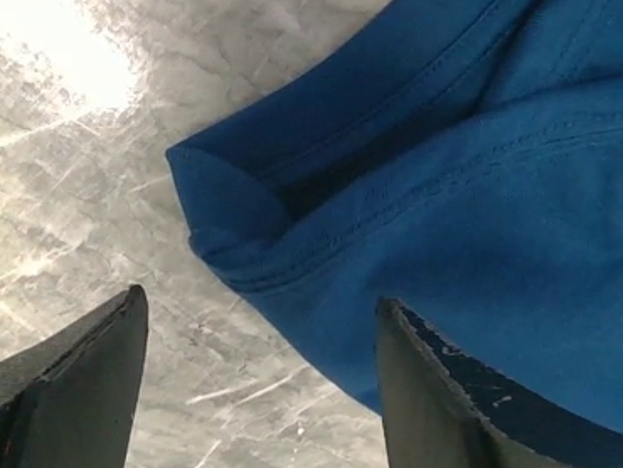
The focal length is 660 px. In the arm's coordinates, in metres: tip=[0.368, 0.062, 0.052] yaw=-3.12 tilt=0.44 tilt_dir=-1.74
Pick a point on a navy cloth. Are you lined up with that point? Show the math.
Navy cloth: at (563, 152)
Going straight down, the gripper lands at: (255, 268)
Error right in the picture ≈ 0.080 m
Error up in the picture ≈ 0.026 m
Picture right, in the arm's axes = (cos(yaw), sin(yaw)) = (cos(-3.12), sin(-3.12)) = (-1.000, -0.022)
Picture up, in the arm's axes = (-sin(yaw), cos(yaw)) = (0.022, -1.000)
Move = error right · picture right + error up · picture up = 0.080 · (-1.000, -0.022) + 0.026 · (0.022, -1.000) = (-0.079, -0.028) m
Target = tip + move = (0.368, 0.062) + (-0.079, -0.028) = (0.289, 0.034) m
Distance to move = √((-0.079)² + (-0.028)²) = 0.084 m
Lined up (within 0.02 m)? 0.084 ≥ 0.02, so no
